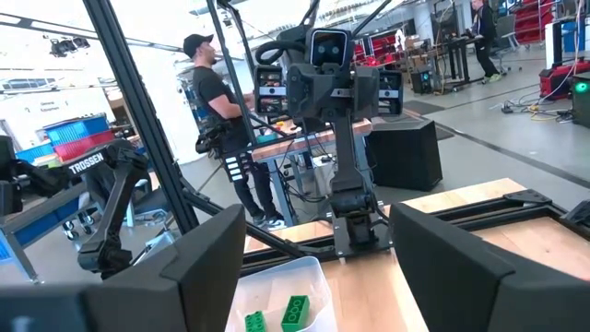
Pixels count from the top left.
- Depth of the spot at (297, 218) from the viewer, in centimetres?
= 208.1
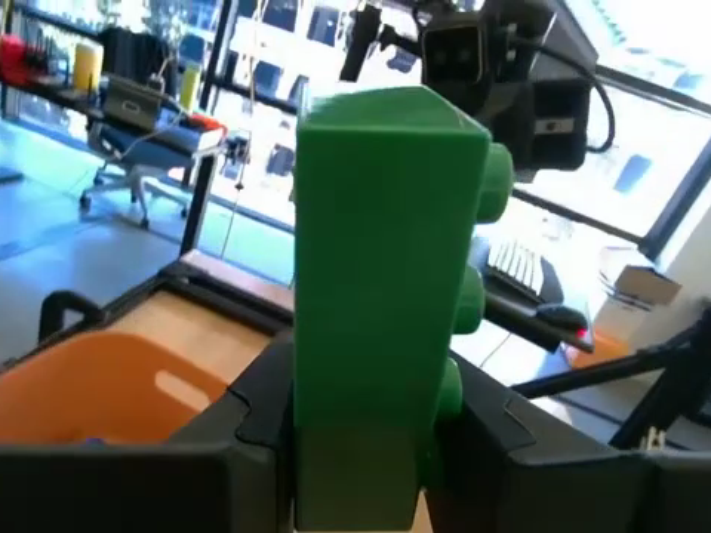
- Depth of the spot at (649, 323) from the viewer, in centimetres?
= 333.3
